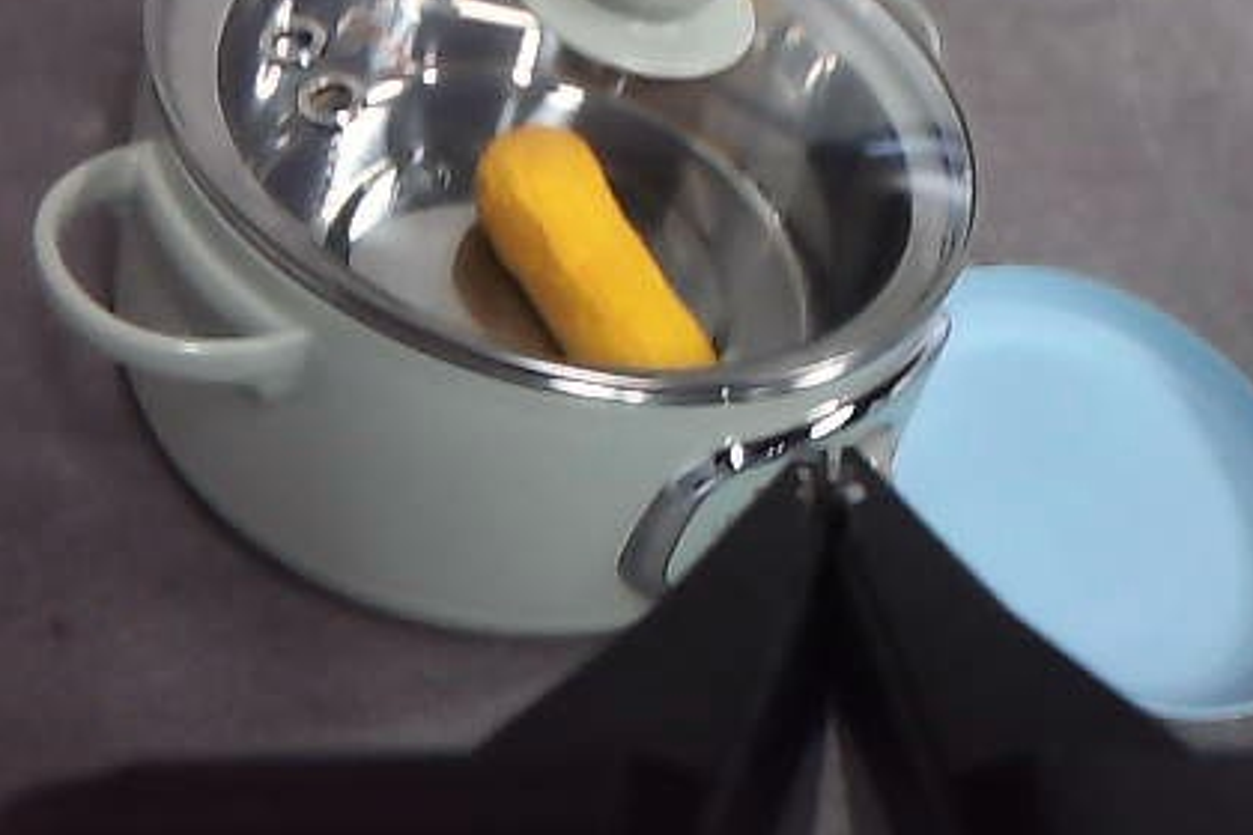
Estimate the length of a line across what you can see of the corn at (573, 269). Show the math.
Actual size ~ 4.2 cm
Opposite edges: (525, 300), (636, 231)
Size in pixels = sqrt((636 - 525)**2 + (300 - 231)**2) = 131 px
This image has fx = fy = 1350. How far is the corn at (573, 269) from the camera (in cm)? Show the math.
Distance = focal length * actual size / size in pixels = 1350 * 4.2 / 131 = 43.3 cm
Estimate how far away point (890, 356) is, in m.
0.369
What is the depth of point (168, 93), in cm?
33.1
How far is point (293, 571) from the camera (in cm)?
40.1
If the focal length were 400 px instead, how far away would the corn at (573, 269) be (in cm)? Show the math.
Distance = focal length * actual size / size in pixels = 400 * 4.2 / 131 = 12.8 cm
